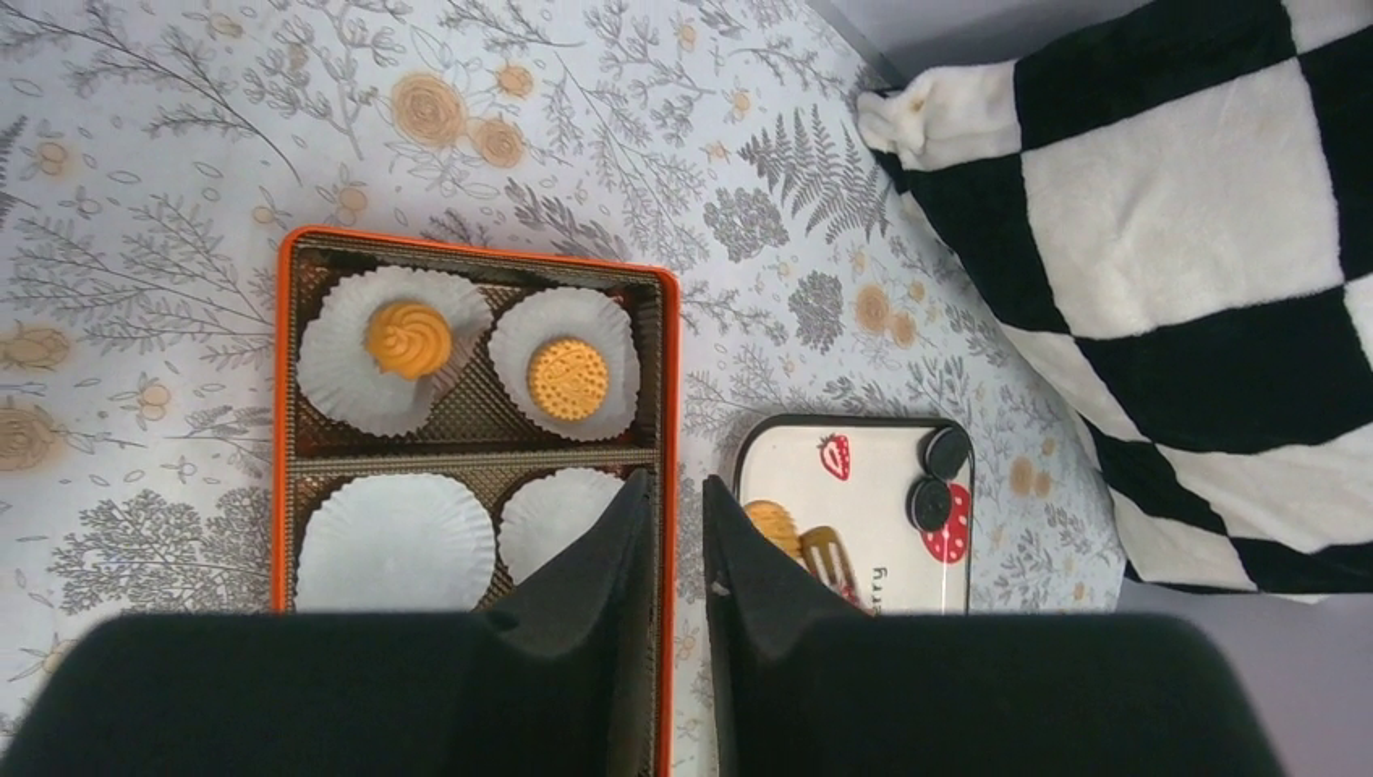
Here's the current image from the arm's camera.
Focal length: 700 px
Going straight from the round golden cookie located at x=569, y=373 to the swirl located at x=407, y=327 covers 9.4 centimetres.
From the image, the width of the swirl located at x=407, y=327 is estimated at 4.1 centimetres.
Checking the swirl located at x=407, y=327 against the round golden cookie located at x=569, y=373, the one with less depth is the swirl.
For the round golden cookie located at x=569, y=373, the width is 4.8 centimetres.
